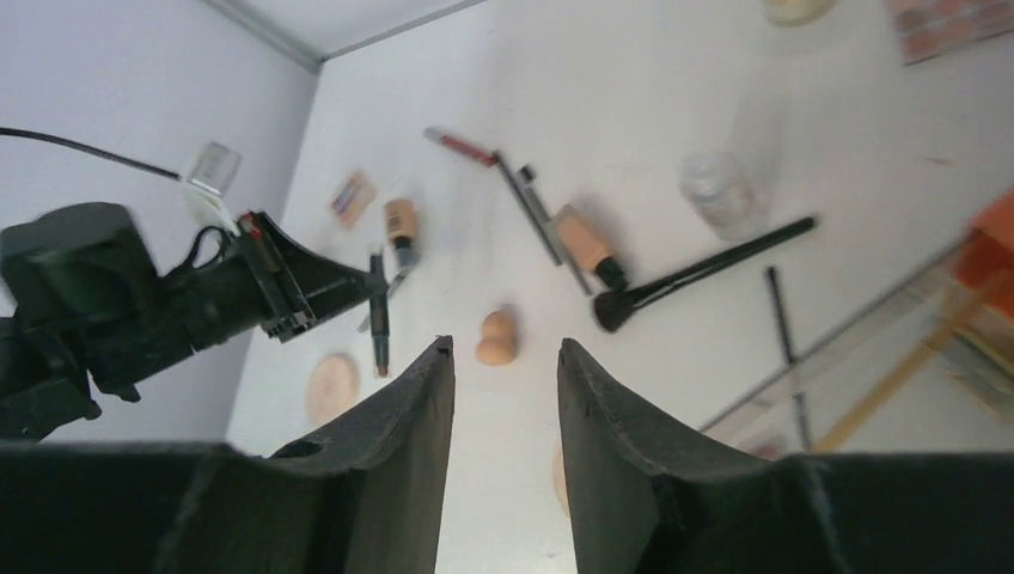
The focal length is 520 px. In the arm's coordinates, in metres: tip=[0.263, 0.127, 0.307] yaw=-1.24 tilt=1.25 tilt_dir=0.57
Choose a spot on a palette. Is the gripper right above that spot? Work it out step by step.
Palette: at (938, 24)
Going straight down, the gripper lands at: (743, 399)
Gap right in the picture ≈ 0.163 m
Gap up in the picture ≈ 0.263 m
Picture right, in the arm's axes = (cos(yaw), sin(yaw)) = (cos(-1.24), sin(-1.24)) = (0.325, -0.946)
Picture up, in the arm's axes = (-sin(yaw), cos(yaw)) = (0.946, 0.325)
Move = gap right * picture right + gap up * picture up = 0.163 * (0.325, -0.946) + 0.263 * (0.946, 0.325) = (0.302, -0.069) m
New position = tip + move = (0.263, 0.127) + (0.302, -0.069) = (0.565, 0.058) m
Length of the move = sqrt(0.302^2 + (-0.069)^2) = 0.310 m
Lined up (within 0.02 m)? 0.310 >= 0.02, so no
